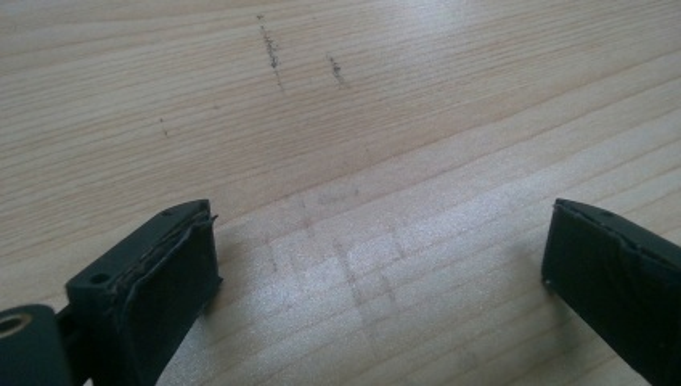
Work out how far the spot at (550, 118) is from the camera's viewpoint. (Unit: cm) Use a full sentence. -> The spot at (550, 118) sits 11.8 centimeters from the camera.
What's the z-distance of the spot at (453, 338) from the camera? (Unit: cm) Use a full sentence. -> From where the picture was taken, the spot at (453, 338) is about 9.1 centimeters away.
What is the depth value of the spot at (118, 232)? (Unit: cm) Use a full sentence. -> The spot at (118, 232) appears at a camera distance of 10.4 centimeters.
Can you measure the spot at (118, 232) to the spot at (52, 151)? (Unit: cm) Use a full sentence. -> The distance of the spot at (118, 232) from the spot at (52, 151) is about 4.1 centimeters.
